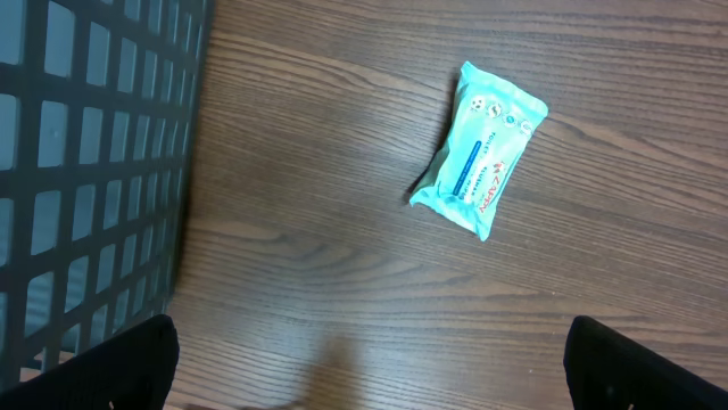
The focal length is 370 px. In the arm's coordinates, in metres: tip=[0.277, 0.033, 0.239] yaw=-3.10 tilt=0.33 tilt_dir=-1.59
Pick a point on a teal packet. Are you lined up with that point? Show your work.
Teal packet: at (498, 114)
Going straight down, the gripper lands at: (359, 208)
Error right in the picture ≈ 0.114 m
Error up in the picture ≈ 0.083 m
Picture right, in the arm's axes = (cos(yaw), sin(yaw)) = (cos(-3.10), sin(-3.10)) = (-0.999, -0.042)
Picture up, in the arm's axes = (-sin(yaw), cos(yaw)) = (0.042, -0.999)
Move = error right · picture right + error up · picture up = 0.114 · (-0.999, -0.042) + 0.083 · (0.042, -0.999) = (-0.110, -0.088) m
New position = tip + move = (0.277, 0.033) + (-0.110, -0.088) = (0.167, -0.055) m
Length of the move = √((-0.110)² + (-0.088)²) = 0.141 m
Lined up (within 0.02 m)? 0.141 ≥ 0.02, so no
